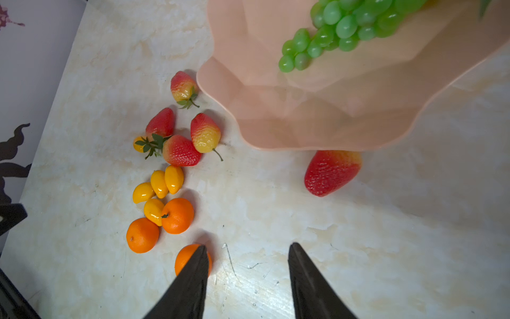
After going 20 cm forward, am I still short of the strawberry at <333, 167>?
no

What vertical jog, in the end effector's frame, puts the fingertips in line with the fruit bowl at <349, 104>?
4.8 cm up

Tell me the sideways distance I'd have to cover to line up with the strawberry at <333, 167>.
7.9 cm to the right

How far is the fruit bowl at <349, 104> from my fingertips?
approx. 16.9 cm

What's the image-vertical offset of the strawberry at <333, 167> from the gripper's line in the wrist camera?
0.2 cm up

